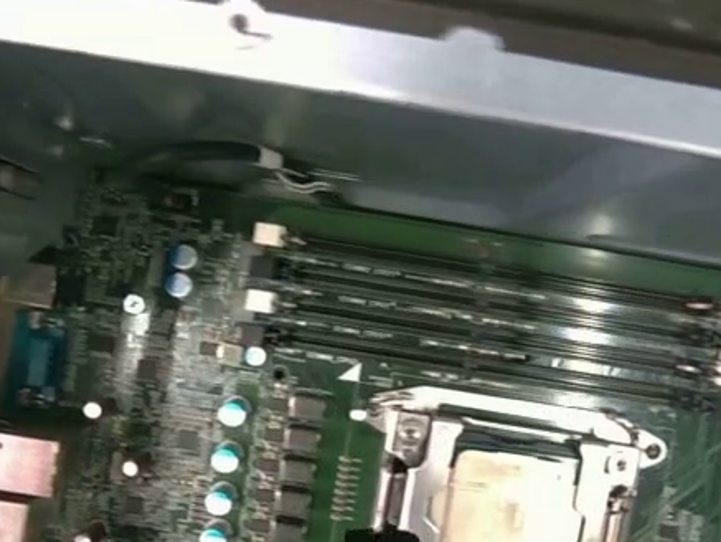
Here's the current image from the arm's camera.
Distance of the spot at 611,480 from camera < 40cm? Yes
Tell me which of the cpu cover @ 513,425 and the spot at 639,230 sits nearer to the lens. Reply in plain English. Should be the spot at 639,230.
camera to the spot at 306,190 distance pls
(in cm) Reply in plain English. I'd estimate 19.8cm.
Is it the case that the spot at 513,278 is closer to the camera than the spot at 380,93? No
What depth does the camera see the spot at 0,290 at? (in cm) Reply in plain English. That's 18.4cm.
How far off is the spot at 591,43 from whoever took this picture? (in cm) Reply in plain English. About 6.7cm from the camera.
